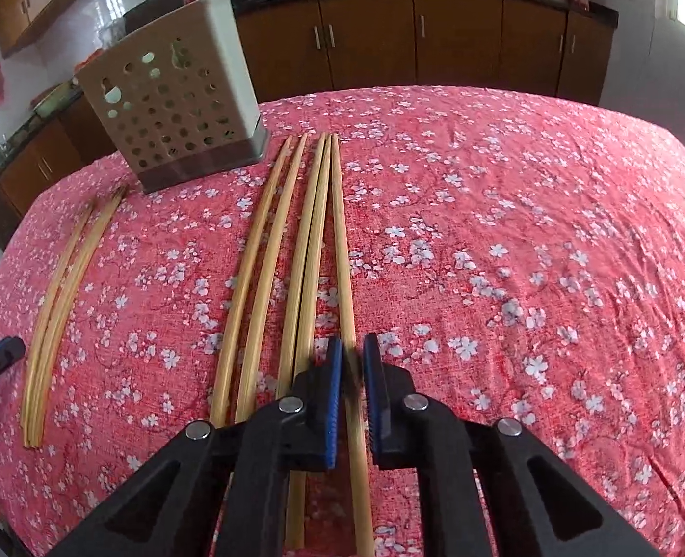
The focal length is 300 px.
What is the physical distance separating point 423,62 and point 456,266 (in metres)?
1.32

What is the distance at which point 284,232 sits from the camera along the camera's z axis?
6.98 inches

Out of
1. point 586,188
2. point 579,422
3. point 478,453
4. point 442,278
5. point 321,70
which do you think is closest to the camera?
point 478,453

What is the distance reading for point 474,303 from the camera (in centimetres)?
13.4

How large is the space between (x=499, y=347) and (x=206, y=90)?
0.788ft

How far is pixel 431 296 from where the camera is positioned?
0.461 feet

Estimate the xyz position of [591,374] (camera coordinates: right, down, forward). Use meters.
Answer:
(0.116, 0.047, 0.101)

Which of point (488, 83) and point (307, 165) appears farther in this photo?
point (488, 83)

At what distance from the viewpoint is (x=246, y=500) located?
0.05 m

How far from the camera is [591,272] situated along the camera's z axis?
5.15 inches

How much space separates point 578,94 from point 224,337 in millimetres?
1908

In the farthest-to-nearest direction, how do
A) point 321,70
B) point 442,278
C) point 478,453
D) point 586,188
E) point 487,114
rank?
1. point 321,70
2. point 487,114
3. point 586,188
4. point 442,278
5. point 478,453

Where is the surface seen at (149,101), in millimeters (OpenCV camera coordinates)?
(-147, -131, 165)

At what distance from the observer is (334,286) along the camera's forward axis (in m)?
0.15

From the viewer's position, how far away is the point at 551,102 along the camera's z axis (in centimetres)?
26.2

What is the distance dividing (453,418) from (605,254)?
0.16m

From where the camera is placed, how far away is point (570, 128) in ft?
0.73

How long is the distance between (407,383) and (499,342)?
59 millimetres

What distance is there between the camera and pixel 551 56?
89.7 cm

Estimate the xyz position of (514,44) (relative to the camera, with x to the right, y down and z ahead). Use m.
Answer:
(0.773, -1.057, 0.897)

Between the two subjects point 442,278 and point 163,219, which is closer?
point 442,278

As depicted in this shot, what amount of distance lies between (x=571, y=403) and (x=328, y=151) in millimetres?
222

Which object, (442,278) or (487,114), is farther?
(487,114)
